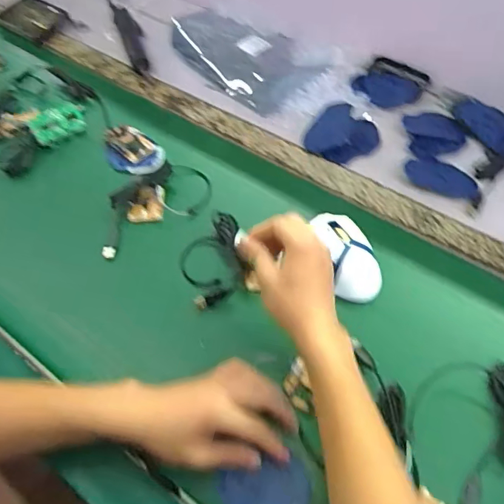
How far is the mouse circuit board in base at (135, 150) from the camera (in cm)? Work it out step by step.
Edges: (105, 151), (165, 152)
True span ≈ 9.0 cm
Apparent span = √((165 - 105)² + (152 - 151)²) = 60 px
Focal length ≈ 470 px
Depth = focal length × true span / apparent span = 470 × 9.0 / 60 = 70.5 cm
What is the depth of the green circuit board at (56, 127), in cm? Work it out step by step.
Edges: (32, 136), (86, 110)
True span ≈ 9.4 cm
Apparent span = √((86 - 32)² + (136 - 110)²) = 60 px
Depth = focal length × true span / apparent span = 470 × 9.4 / 60 = 73.6 cm
